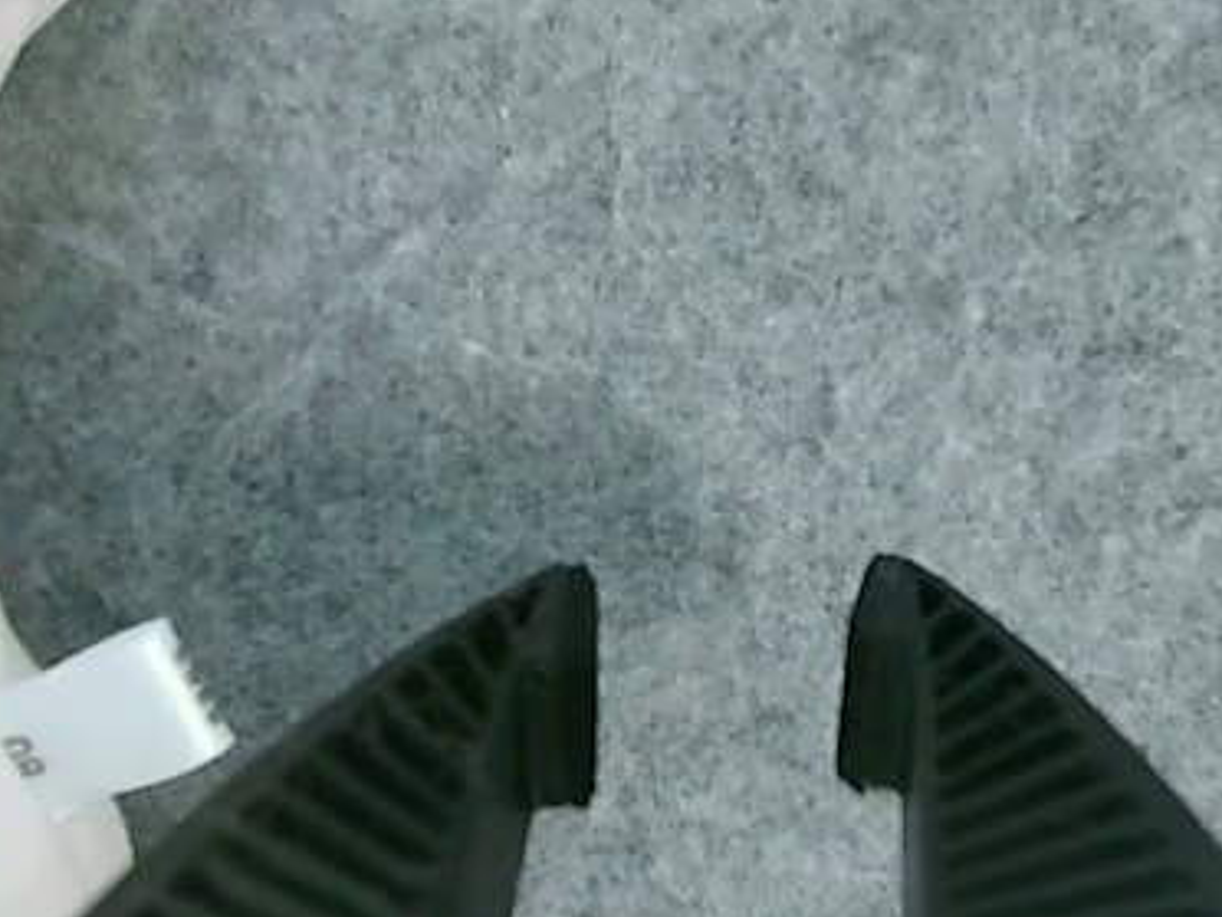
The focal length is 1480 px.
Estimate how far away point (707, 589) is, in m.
0.162
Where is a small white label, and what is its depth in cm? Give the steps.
Pixel: (96, 721)
Edge pixels: (19, 766), (191, 684)
Apparent size = √((191 - 19)² + (766 - 684)²) = 191 px
Actual size ≈ 1.7 cm
Depth = focal length × actual size / apparent size = 1480 × 1.7 / 191 = 13.2 cm
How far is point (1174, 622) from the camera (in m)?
0.154
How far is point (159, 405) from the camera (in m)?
0.171
